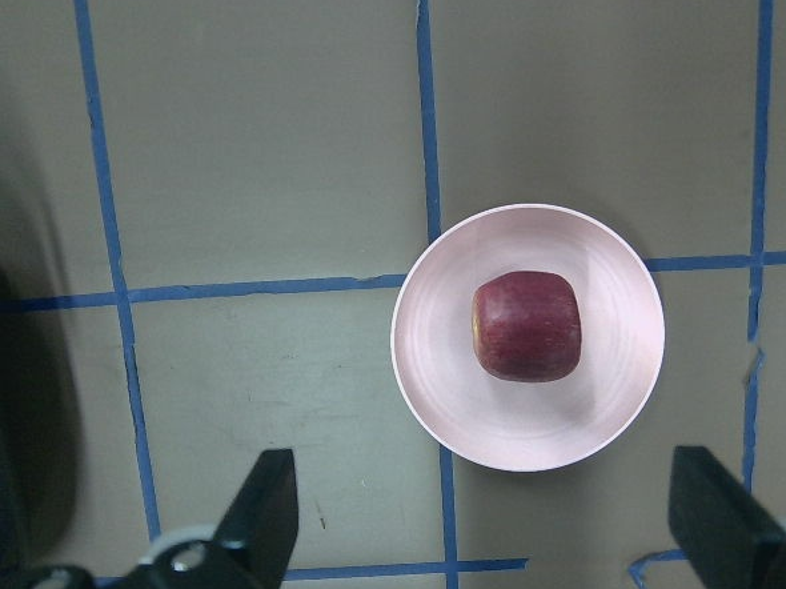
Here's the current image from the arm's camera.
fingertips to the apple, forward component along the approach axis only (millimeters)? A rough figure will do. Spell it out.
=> two hundred thirty-six millimetres
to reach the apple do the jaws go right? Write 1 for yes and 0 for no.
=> 1
